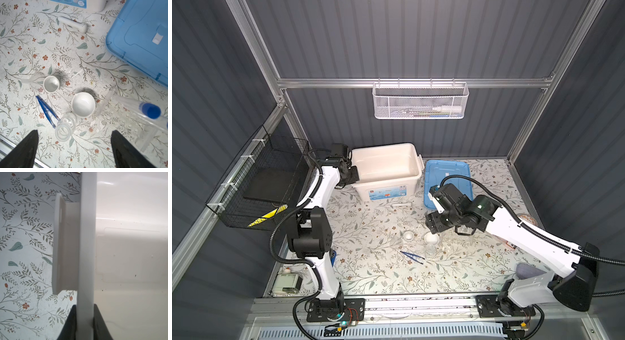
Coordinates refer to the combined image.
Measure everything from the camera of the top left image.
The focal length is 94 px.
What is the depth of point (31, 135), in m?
0.083
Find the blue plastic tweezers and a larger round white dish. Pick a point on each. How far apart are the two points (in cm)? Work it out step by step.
Blue plastic tweezers: at (44, 109), depth ~ 28.8 cm
Larger round white dish: at (83, 103), depth ~ 26.6 cm
Gap across the image ~ 11.7 cm
Depth gap = 28.8 - 26.6 = 2.2 cm
Straight-line distance = sqrt(gap across the image**2 + depth gap**2) = sqrt(11.7**2 + 2.2**2) = 11.9 cm
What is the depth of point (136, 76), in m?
0.265
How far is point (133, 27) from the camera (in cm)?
26.6
